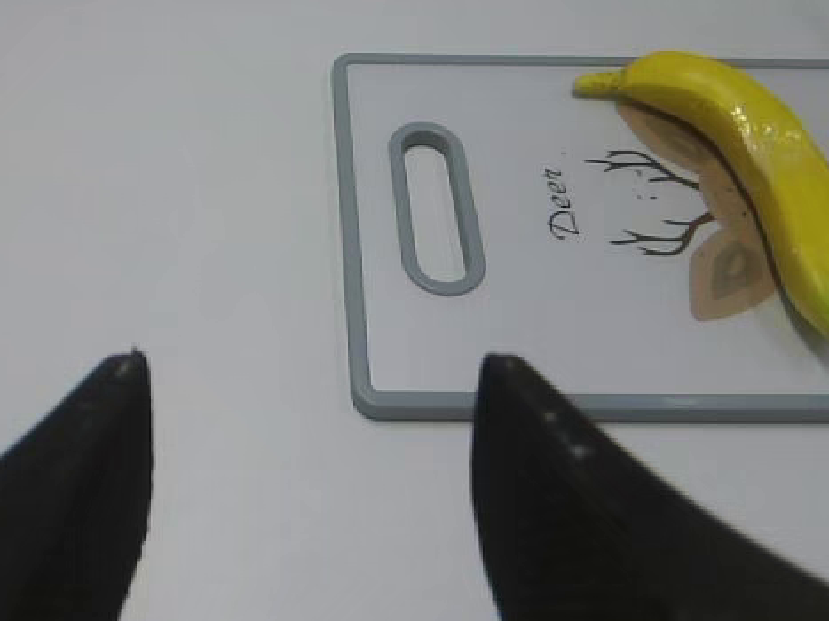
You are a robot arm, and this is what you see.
> Quick one: lateral offset from the jaws to the banana?
right by 9.2 in
> Distance from the jaw tips to the banana along the approach axis?
11.6 in
